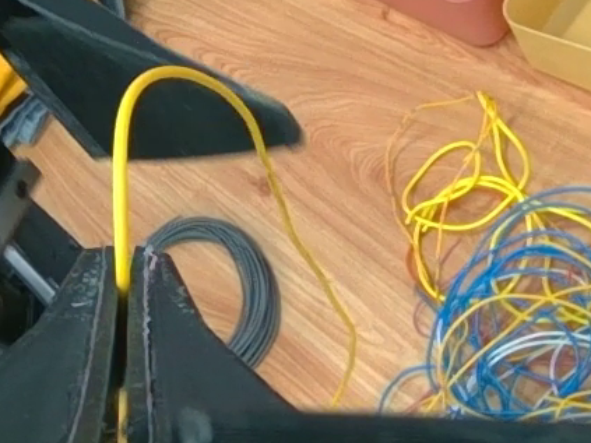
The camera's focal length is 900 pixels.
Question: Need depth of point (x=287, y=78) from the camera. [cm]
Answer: About 63.7 cm.

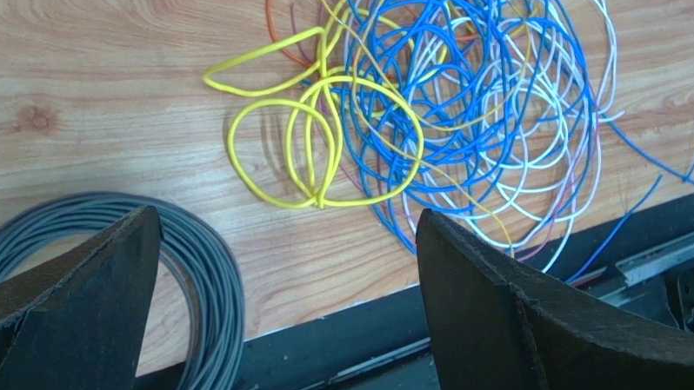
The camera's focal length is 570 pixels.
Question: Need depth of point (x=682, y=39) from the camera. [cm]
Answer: About 48.4 cm.

